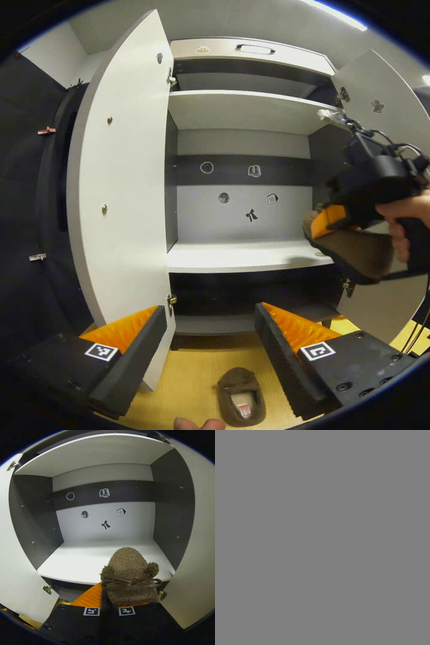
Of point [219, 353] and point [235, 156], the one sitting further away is point [235, 156].
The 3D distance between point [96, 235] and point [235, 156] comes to 0.592 m.
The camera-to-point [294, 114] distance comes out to 0.447 m.
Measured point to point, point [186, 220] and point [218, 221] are 0.108 m apart.
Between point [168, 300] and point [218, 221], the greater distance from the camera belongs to point [218, 221].
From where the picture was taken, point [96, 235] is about 0.138 m away.
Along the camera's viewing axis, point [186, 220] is 0.656 m out.
